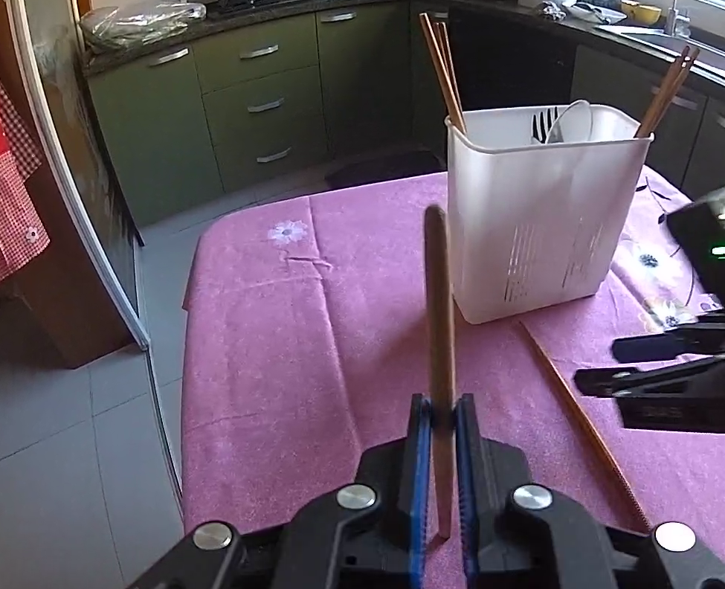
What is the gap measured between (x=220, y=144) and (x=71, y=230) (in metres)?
0.795

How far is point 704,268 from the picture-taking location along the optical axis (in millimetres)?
152

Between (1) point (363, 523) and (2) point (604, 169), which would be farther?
(2) point (604, 169)

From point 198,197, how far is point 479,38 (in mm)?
1230

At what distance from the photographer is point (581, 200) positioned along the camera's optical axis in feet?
0.937

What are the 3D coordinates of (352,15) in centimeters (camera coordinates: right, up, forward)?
(-7.7, 106.8, 153.5)

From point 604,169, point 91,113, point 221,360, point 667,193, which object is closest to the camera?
point 604,169

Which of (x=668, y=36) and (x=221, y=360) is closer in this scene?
(x=221, y=360)

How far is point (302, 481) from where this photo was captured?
0.280 m

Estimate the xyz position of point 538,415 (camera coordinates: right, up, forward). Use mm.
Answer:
(121, -85, 294)

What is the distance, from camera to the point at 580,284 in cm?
35.3

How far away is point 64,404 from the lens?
121.9cm

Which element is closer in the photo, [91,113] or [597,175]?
[597,175]

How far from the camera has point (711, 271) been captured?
14.9cm

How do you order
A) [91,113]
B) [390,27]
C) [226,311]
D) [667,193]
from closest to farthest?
[226,311] → [667,193] → [91,113] → [390,27]

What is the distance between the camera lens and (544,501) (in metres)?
0.069

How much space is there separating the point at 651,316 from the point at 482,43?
1.294 metres

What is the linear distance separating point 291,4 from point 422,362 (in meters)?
1.595

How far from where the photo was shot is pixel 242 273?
43.9 cm

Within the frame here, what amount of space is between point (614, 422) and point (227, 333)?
0.316 m

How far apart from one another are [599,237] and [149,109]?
1.616 meters

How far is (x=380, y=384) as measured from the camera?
12.98 inches

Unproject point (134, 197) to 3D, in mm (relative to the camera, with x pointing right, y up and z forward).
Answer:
(-920, 378, 1639)
